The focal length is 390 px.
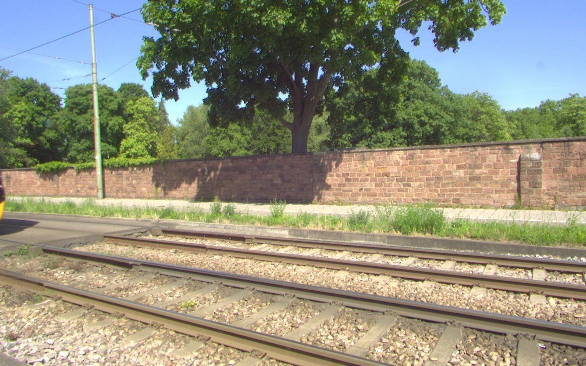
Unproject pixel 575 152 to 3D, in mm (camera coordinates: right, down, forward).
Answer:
(8172, -854, 11343)

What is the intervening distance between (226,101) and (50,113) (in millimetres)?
72266

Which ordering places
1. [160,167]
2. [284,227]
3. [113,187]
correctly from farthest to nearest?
[113,187]
[160,167]
[284,227]

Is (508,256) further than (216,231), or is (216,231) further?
(216,231)

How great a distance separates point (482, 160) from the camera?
12618 millimetres

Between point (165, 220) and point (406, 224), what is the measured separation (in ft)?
24.0

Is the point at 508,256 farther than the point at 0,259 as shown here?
No

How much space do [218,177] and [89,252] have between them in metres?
11.4

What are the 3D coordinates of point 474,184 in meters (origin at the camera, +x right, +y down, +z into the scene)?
(5.88, 0.05, 12.77)

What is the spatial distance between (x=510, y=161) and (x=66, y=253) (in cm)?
1227

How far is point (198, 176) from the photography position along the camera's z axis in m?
19.3

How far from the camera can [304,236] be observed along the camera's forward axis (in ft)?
30.4

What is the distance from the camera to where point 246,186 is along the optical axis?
17733 mm

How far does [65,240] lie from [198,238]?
300 cm

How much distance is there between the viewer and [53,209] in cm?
1533

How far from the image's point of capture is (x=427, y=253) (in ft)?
23.0

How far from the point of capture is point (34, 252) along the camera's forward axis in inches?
313

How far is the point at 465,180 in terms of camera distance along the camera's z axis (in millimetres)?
12895

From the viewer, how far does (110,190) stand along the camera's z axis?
23.2 metres

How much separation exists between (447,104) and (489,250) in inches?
1858

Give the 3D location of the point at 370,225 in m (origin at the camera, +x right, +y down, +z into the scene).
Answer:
(1.76, 0.94, 8.88)

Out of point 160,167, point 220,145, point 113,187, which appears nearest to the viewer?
point 160,167

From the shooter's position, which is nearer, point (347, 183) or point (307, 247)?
point (307, 247)
